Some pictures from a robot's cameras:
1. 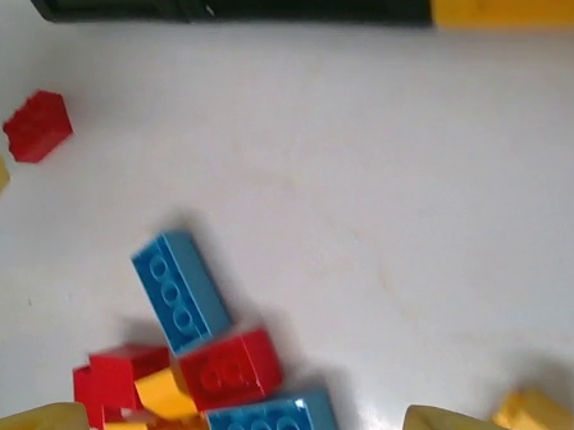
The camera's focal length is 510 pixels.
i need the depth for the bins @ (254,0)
0.229 m
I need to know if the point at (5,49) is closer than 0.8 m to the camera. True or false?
true
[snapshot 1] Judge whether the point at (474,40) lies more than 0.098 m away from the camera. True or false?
true
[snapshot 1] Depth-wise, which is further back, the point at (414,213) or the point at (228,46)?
the point at (228,46)
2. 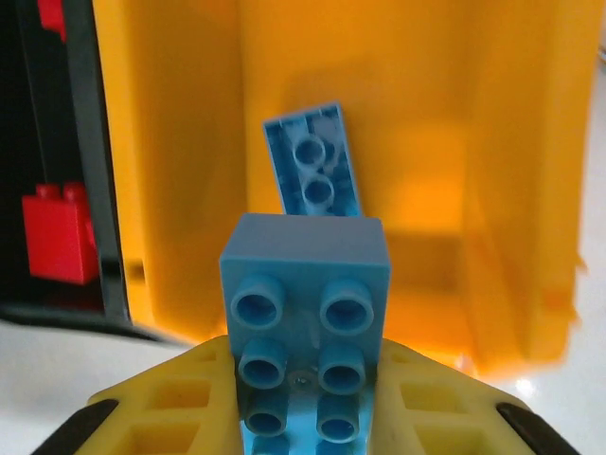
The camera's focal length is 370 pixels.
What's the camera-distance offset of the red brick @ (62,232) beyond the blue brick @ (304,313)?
0.100 m
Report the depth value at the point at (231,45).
0.157 m
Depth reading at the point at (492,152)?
0.120 m
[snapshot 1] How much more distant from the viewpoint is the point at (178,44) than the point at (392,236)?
0.061 m
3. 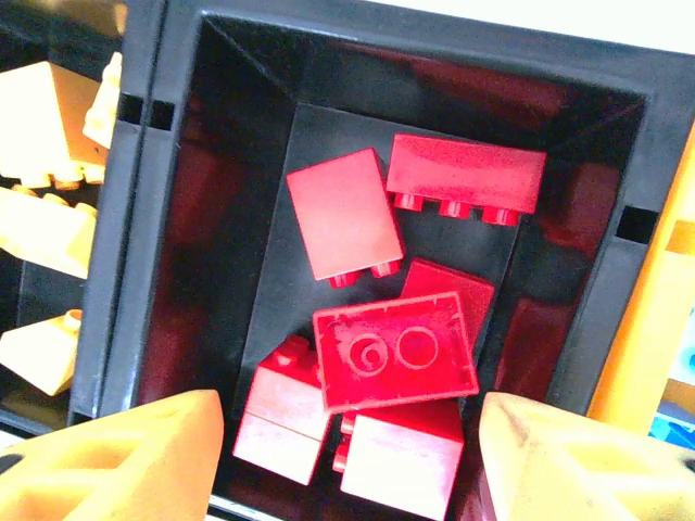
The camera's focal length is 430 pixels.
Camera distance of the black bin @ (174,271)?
0.120 m
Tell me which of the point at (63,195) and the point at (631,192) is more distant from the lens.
the point at (63,195)
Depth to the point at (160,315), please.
0.119 m
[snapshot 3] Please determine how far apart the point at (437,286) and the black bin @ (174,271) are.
0.091 m
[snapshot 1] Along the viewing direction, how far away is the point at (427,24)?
0.200 m
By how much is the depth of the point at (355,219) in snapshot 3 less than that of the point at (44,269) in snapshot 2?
0.037 m
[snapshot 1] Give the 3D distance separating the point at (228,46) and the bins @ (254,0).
0.053 m
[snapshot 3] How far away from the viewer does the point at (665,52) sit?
0.085 m
